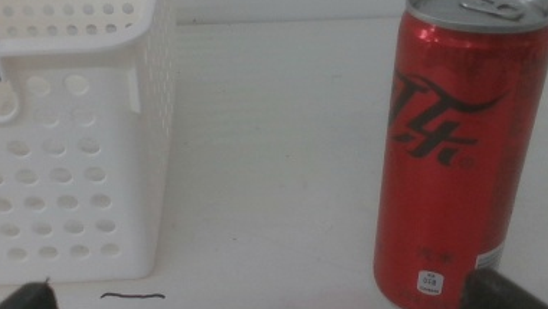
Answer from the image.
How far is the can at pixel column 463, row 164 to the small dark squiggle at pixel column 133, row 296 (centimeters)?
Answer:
17.0 centimeters
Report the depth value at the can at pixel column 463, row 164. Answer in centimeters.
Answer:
25.2 centimeters
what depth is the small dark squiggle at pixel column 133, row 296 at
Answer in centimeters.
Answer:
31.9 centimeters
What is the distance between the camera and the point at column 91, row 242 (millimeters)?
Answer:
294 millimeters
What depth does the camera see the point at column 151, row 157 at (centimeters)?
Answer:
31.2 centimeters
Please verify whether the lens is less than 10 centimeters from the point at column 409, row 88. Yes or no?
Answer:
No
